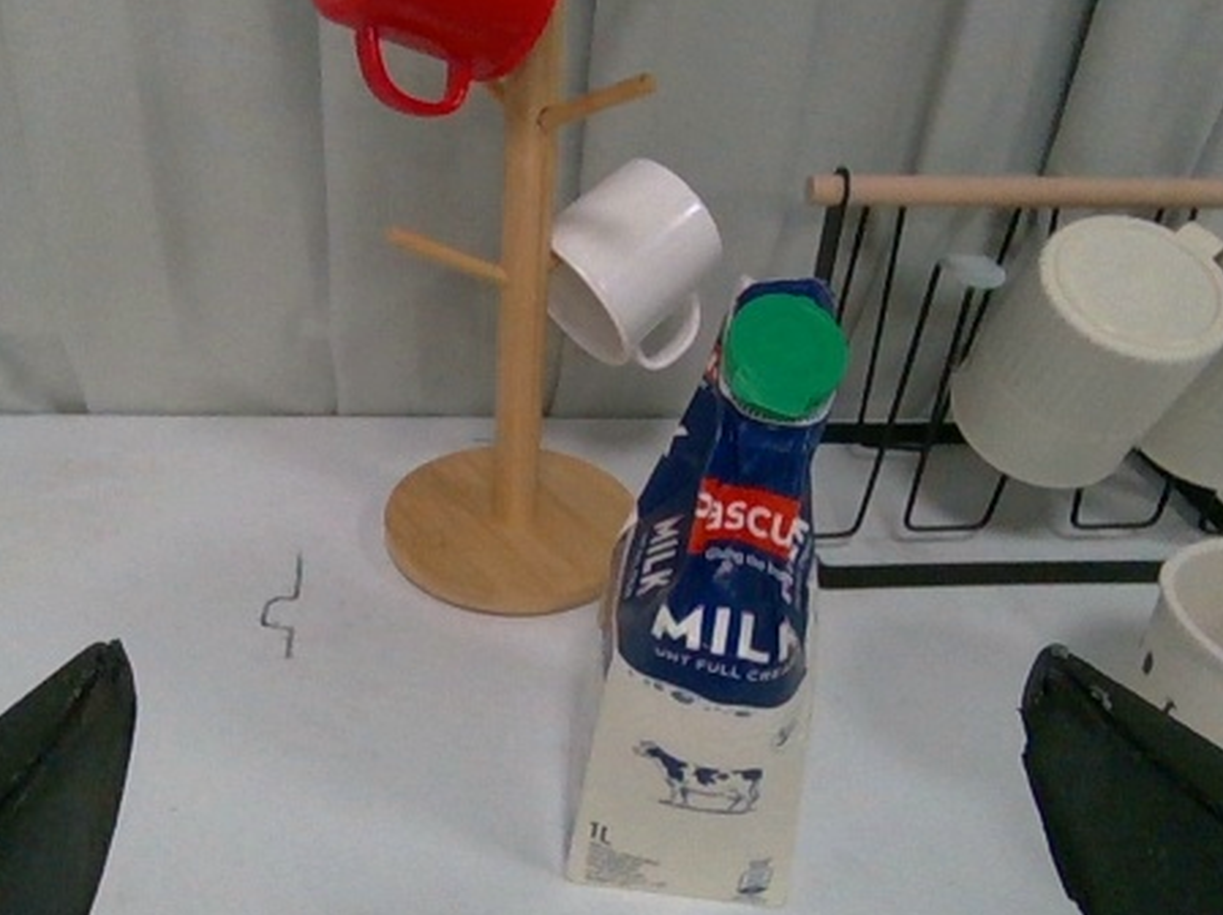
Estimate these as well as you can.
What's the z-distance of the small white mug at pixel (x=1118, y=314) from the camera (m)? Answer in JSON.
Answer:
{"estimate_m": 0.418}
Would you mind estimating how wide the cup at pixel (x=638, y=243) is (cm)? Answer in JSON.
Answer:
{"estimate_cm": 8.6}
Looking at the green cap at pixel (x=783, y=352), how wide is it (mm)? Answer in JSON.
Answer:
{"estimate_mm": 29}
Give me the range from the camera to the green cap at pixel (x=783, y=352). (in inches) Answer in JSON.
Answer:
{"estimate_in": 10.6}
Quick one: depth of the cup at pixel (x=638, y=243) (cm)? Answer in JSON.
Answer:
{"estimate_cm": 46.5}
